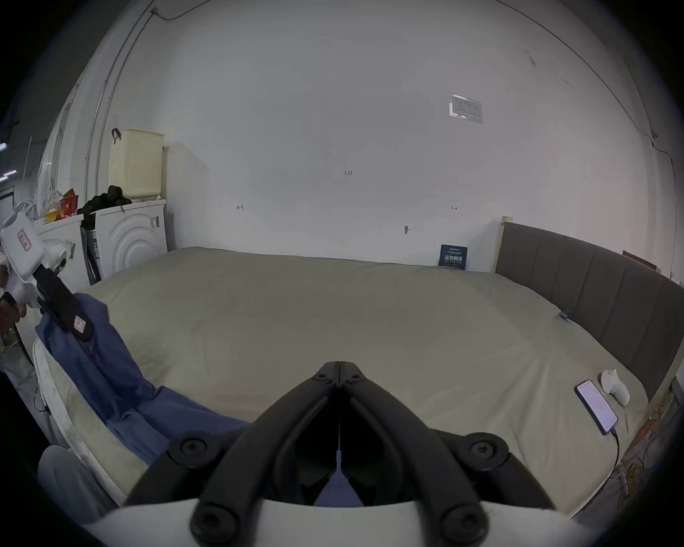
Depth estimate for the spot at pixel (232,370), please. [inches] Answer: From the viewpoint of this photo, the spot at pixel (232,370) is 12.5 in away.
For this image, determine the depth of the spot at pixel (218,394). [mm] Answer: From the lens, the spot at pixel (218,394) is about 261 mm away.
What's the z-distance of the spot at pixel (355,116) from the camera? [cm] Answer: The spot at pixel (355,116) appears at a camera distance of 91.8 cm.
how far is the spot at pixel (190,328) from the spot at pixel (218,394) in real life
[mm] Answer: The Euclidean distance from the spot at pixel (218,394) to the spot at pixel (190,328) measures 230 mm.
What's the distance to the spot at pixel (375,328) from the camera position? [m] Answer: The spot at pixel (375,328) appears at a camera distance of 0.490 m.
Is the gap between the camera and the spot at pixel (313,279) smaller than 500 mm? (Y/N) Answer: N
